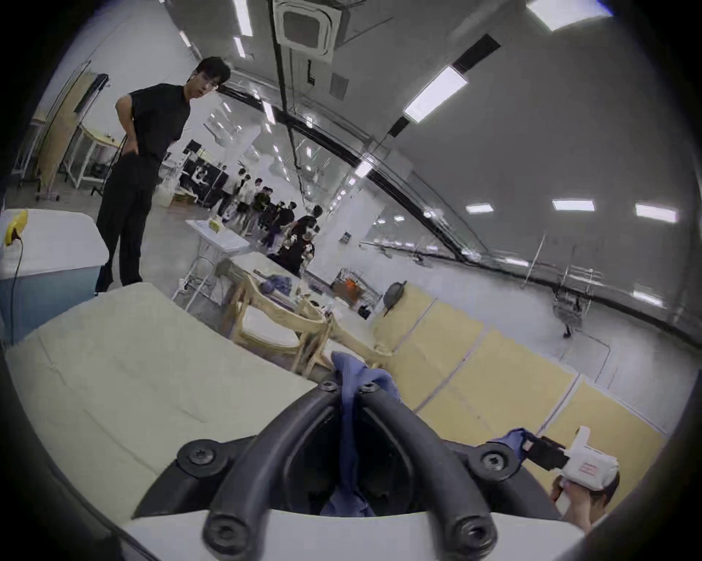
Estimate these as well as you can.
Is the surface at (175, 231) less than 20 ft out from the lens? Yes.
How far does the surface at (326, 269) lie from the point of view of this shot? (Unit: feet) 22.2 ft.
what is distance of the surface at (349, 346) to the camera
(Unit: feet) 4.6 ft.
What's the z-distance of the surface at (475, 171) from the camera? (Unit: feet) 15.3 ft.
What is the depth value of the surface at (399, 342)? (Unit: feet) 8.7 ft.
